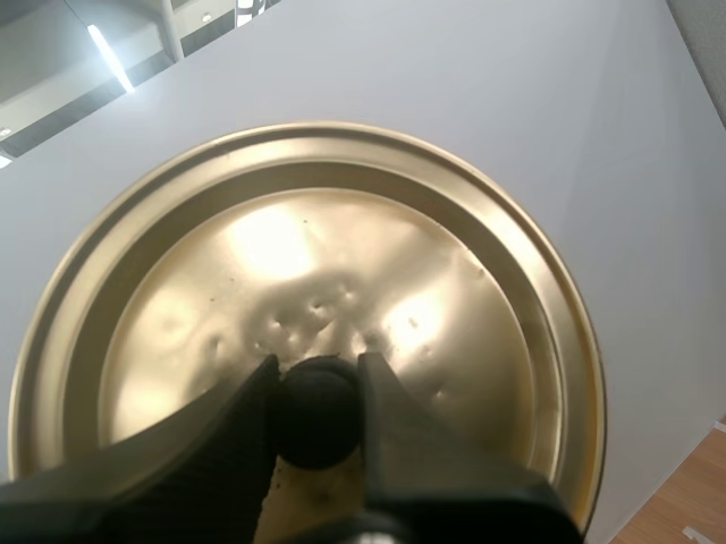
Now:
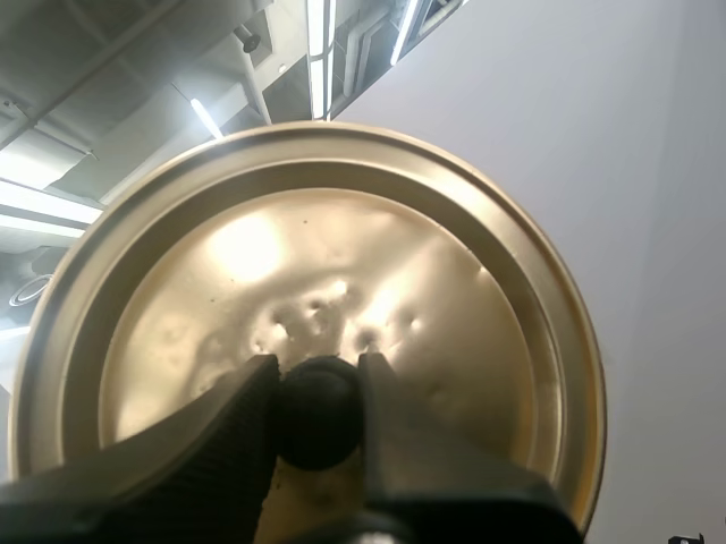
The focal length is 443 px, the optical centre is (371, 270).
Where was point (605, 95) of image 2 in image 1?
[539, 70]
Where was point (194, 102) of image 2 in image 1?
[93, 30]
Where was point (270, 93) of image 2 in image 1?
[189, 41]
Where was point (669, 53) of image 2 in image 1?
[604, 40]
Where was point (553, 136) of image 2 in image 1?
[482, 102]
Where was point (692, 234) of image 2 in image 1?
[603, 229]
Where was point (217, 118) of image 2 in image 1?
[123, 58]
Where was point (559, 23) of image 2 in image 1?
out of view
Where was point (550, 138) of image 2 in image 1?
[480, 104]
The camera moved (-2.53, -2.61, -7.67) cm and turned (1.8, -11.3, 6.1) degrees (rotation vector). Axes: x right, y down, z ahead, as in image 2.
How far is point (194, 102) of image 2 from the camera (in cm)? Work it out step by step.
Match in image 1: (93, 30)
Lens distortion: small
With the camera's turn undone = (93, 30) rotated by (-1.8, 11.3, -6.1) degrees = (186, 93)
Shift in y = 93 − 102 = -9 px, too small to triangulate
Depth ≈ 308.8 cm
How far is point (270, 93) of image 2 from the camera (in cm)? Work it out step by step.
Match in image 1: (189, 41)
Lens distortion: small
With the camera's turn undone = (189, 41) rotated by (-1.8, 11.3, -6.1) degrees = (266, 86)
Shift in y = 86 − 93 = -7 px, too small to triangulate
Depth ≈ 379.1 cm
